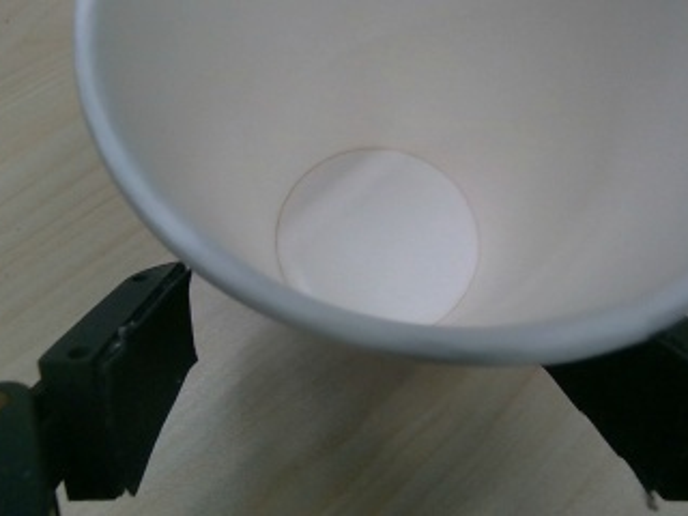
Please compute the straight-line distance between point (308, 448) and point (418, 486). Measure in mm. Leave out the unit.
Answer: 31
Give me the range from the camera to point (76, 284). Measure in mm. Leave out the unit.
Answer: 139
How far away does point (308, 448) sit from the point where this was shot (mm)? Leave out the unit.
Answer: 128
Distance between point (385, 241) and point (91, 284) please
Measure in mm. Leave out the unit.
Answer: 91
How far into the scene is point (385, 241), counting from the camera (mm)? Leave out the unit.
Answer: 138
